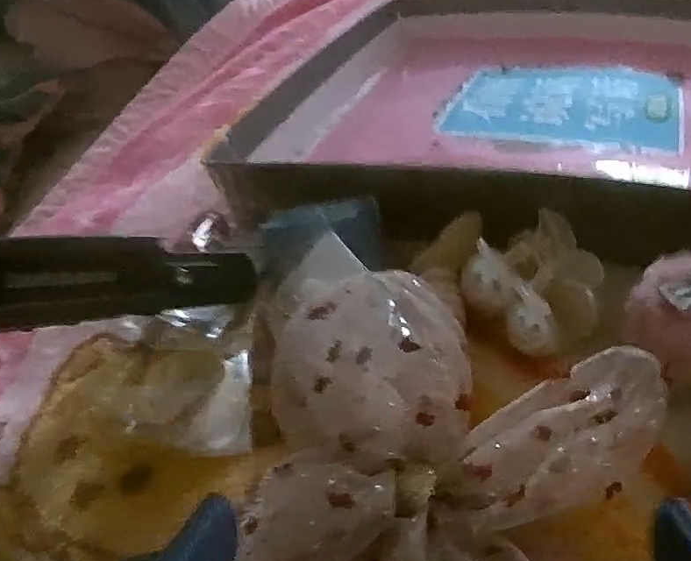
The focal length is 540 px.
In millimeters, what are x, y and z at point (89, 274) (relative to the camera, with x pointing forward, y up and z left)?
(119, 3, 62)

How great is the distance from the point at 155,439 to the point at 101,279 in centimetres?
7.2

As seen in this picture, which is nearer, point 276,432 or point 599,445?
point 599,445

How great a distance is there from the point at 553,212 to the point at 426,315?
0.222 feet

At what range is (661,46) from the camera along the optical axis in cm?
28.1

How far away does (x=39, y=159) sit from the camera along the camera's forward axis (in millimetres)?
547

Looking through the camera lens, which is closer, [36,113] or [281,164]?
[281,164]

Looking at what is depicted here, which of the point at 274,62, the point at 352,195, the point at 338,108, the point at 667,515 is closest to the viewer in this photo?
the point at 667,515

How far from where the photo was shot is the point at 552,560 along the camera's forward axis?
0.109 meters

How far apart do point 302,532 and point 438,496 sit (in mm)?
32

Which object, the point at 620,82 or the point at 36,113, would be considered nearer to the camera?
the point at 620,82

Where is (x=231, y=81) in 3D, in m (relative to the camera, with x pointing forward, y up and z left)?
(0.451, 0.177, 0.106)

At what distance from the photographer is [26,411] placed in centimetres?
22.6

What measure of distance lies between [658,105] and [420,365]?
0.210m

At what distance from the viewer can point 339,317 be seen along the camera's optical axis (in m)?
0.127

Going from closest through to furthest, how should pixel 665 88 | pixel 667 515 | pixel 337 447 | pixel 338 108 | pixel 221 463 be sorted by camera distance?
1. pixel 667 515
2. pixel 337 447
3. pixel 221 463
4. pixel 665 88
5. pixel 338 108

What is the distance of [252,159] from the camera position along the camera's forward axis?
268 mm

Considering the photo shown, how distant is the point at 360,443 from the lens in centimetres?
12.1

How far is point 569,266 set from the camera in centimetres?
15.1

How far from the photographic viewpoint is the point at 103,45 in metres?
0.539

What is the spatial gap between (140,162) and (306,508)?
1.158ft

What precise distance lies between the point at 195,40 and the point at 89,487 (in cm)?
46.7

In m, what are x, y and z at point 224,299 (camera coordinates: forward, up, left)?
(0.183, -0.006, 0.042)
